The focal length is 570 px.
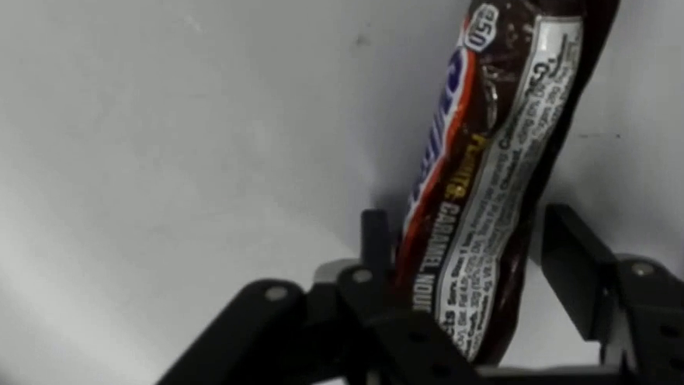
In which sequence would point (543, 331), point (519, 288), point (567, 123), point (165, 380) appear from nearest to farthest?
1. point (165, 380)
2. point (567, 123)
3. point (519, 288)
4. point (543, 331)

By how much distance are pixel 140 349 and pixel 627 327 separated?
0.533 ft

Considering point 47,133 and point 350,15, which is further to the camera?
point 47,133

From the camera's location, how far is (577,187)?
15.9 centimetres

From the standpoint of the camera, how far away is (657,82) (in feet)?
0.474

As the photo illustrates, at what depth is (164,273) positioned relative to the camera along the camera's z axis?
0.625 feet

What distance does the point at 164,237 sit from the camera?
0.186m

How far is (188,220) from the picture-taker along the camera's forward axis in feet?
0.599

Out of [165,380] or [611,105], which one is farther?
[611,105]

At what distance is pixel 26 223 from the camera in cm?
19.2

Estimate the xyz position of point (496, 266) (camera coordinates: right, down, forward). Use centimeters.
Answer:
(4.1, 1.9, 14.8)

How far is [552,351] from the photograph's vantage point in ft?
0.580

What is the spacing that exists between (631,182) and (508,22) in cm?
6.4

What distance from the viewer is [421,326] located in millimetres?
97

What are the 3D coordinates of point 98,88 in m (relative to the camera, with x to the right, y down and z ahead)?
(-0.073, -0.031, 0.172)

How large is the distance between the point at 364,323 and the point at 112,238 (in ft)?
0.382

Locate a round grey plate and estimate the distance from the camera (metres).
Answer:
(133, 104), 0.172 metres

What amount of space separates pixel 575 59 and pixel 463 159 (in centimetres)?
3.4
